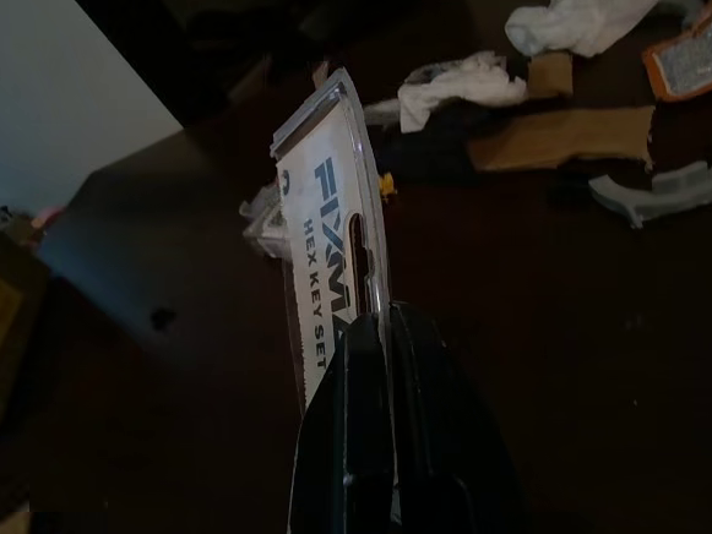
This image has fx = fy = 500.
Compute the norm of the vector from the surface at (539, 229) to the surface at (594, 526). No need to be exact. Write numbers in words. one hundred forty-one millimetres
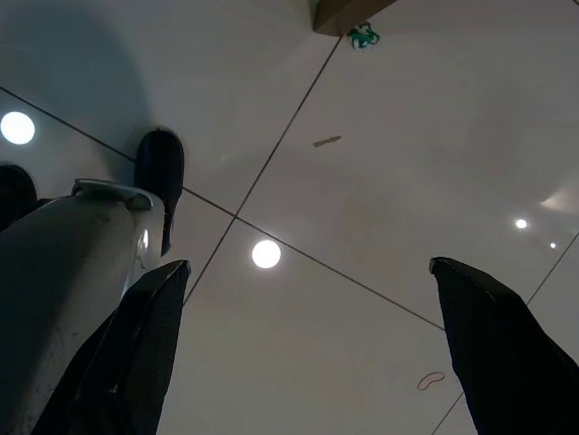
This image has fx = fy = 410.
Compute the norm of the vector from the surface at (335, 149) to the surface at (281, 89). No need to be exact. Write numbers in words. one hundred twenty-three millimetres
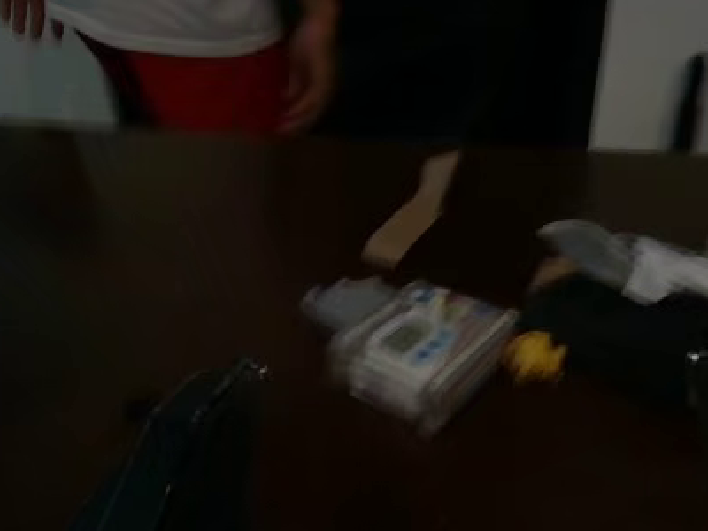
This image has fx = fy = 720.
Compute the norm of the vector from the surface at (124, 393) to the surface at (188, 457). No need to be exact. Write numbers in words. three hundred millimetres
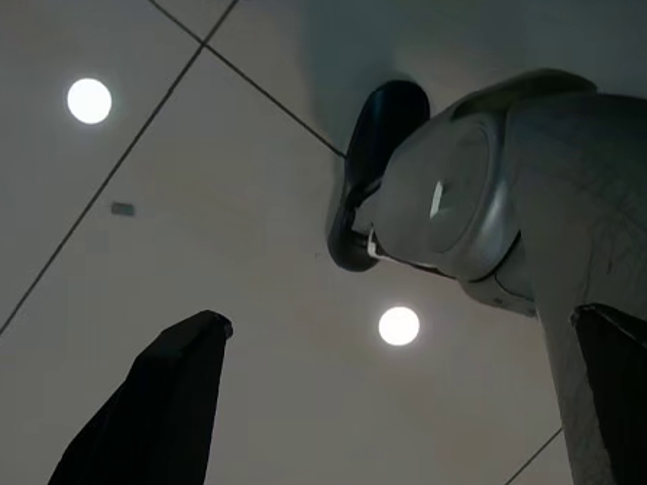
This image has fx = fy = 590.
Compute the norm of the vector from the surface at (139, 135) to the surface at (3, 206). No need to be exact. Write numbers in words. one hundred fifty-nine millimetres
